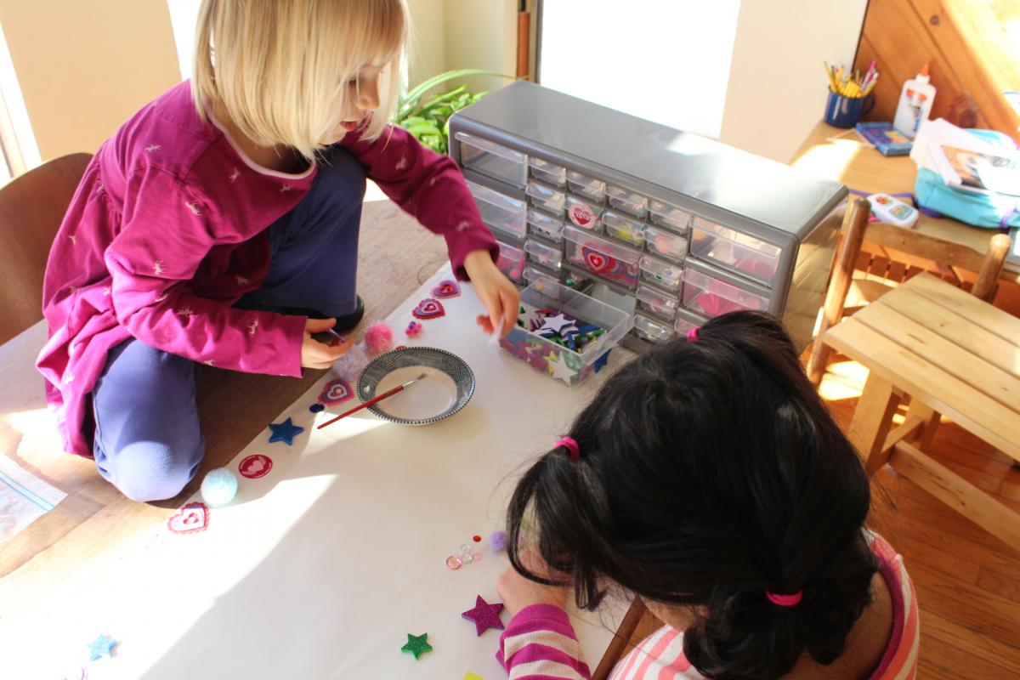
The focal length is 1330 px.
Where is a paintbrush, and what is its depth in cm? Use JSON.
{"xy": [373, 400], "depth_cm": 148.7}
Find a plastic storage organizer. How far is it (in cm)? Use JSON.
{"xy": [646, 213], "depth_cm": 154.1}
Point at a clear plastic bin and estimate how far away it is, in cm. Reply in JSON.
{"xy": [559, 353], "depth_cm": 153.4}
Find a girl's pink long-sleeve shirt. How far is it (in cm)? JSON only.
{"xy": [200, 248], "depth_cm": 138.4}
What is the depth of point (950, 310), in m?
1.652
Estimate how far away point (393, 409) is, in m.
1.499
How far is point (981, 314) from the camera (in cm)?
164.6
